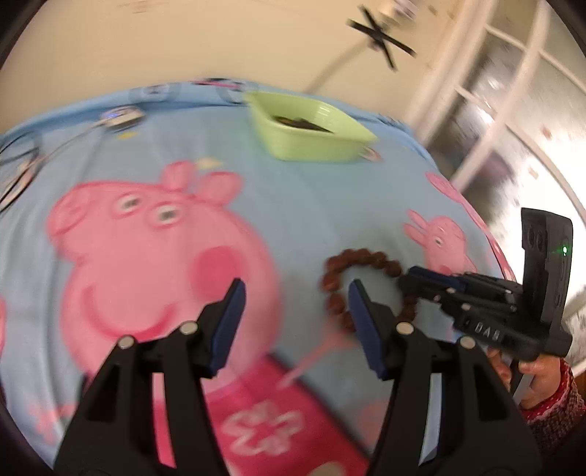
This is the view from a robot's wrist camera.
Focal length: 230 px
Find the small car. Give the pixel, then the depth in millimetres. I'd need a view that shows the small car, and this one doesn't.
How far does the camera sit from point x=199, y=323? 80 mm.
